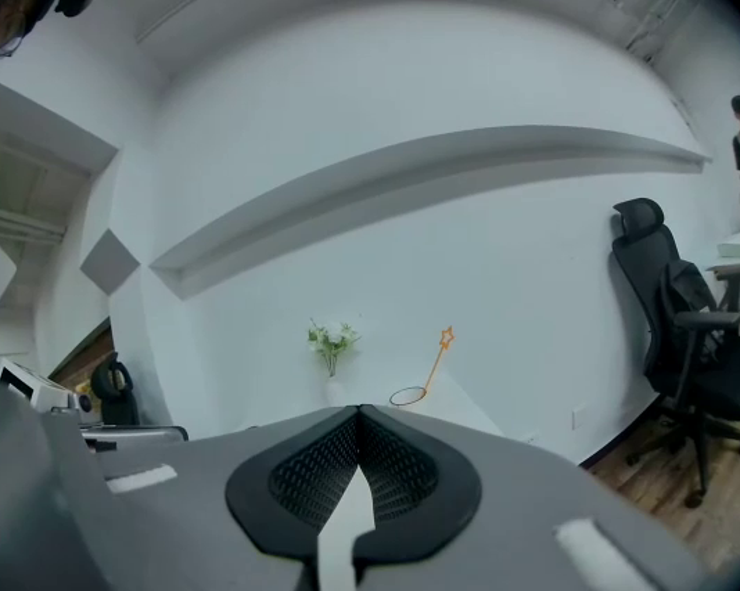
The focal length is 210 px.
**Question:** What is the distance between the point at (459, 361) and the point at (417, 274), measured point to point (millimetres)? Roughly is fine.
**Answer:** ~314 millimetres.

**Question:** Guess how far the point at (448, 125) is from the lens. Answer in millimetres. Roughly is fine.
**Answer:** ~533 millimetres.

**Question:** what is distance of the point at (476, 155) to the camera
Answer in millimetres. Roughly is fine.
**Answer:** ~673 millimetres.

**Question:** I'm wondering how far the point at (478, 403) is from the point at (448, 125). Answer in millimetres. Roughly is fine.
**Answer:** ~897 millimetres.

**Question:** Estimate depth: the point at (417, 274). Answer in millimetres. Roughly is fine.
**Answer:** ~671 millimetres.

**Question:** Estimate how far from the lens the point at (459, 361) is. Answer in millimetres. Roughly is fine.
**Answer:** ~633 millimetres.

